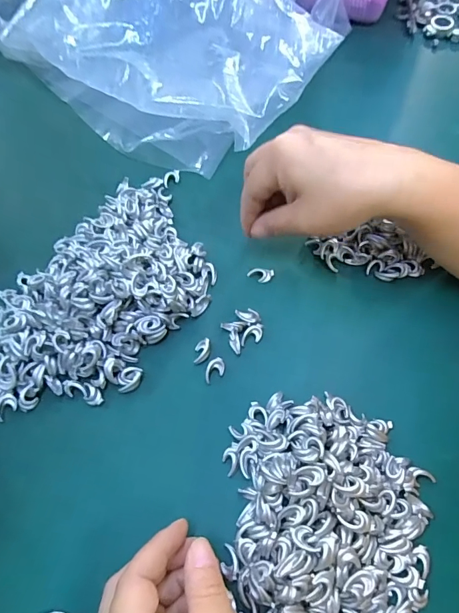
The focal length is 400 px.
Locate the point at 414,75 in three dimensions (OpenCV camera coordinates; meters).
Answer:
(0.210, -0.253, 0.462)

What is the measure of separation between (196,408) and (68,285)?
13.8 centimetres

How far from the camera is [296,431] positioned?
255 millimetres

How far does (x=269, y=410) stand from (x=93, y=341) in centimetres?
13.9

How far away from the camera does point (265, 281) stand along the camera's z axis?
33.6cm

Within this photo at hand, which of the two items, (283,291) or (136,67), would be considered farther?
(136,67)

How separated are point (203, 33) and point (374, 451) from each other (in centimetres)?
42.5

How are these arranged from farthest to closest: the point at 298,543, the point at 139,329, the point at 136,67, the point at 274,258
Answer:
the point at 136,67 > the point at 274,258 > the point at 139,329 > the point at 298,543

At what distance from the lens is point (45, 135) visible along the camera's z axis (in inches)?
18.58

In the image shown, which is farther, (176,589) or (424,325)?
(424,325)

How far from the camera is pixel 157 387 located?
303mm

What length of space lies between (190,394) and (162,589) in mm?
124

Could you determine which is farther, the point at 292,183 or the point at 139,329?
the point at 139,329

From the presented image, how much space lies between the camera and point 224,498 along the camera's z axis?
0.845 ft

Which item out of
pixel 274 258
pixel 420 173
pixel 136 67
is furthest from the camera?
pixel 136 67

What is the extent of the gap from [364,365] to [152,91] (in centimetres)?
31.8

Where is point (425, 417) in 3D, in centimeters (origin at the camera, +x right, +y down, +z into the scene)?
(13.9, 7.9, 26.1)

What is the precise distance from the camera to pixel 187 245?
1.182ft

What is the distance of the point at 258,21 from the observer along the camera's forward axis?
1.372ft

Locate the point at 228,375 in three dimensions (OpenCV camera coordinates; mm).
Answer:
(2, 54, 300)

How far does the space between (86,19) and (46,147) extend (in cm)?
15.7

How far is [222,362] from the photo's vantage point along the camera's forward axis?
30.1 centimetres

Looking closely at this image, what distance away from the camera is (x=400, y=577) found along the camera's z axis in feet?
0.68
